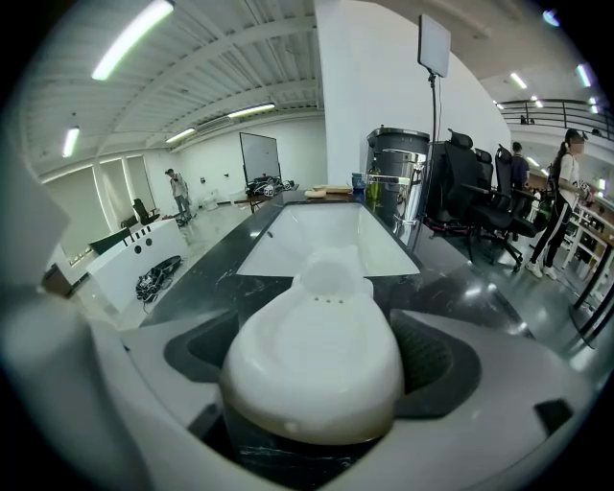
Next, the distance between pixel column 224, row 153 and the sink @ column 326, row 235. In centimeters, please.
about 538.1 centimeters

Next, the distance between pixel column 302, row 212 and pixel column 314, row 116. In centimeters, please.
about 476.7 centimeters

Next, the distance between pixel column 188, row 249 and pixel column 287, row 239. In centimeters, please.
about 263.3 centimeters

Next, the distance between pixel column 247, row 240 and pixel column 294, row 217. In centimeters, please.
about 27.6 centimeters

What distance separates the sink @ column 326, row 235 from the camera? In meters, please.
about 0.549 meters

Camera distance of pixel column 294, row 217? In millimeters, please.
about 561 millimeters

